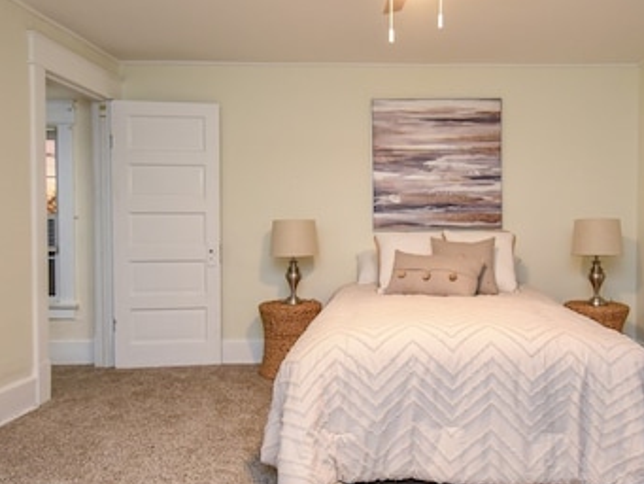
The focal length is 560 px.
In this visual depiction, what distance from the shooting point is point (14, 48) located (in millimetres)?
3343

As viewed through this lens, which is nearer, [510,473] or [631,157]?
[510,473]

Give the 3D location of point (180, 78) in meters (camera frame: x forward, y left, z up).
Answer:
(4.47, 1.06, 1.27)

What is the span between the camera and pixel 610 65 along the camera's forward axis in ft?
13.3

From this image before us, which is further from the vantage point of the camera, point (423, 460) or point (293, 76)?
point (293, 76)

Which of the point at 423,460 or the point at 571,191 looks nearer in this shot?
the point at 423,460

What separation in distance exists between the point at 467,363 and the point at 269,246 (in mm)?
2483

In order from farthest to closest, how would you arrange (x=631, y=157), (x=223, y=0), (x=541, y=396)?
1. (x=631, y=157)
2. (x=223, y=0)
3. (x=541, y=396)

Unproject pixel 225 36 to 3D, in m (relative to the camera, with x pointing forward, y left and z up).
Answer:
(3.78, 0.61, 1.36)

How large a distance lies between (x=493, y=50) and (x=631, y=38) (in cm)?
93

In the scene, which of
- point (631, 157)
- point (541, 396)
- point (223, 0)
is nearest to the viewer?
point (541, 396)

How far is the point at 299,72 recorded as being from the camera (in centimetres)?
436

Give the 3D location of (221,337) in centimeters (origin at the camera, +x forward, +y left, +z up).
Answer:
(446, 73, -71)

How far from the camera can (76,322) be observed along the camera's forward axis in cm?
467

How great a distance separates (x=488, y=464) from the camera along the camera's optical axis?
2.17 metres

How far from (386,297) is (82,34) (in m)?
2.63

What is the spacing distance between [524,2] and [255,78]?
2.17 metres

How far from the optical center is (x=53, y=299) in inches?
184

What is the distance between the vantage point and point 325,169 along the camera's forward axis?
4391 millimetres

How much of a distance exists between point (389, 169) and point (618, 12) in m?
1.92

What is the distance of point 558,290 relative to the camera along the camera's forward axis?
4220 millimetres

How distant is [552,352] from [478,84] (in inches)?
105

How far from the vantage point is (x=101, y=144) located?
4449 mm
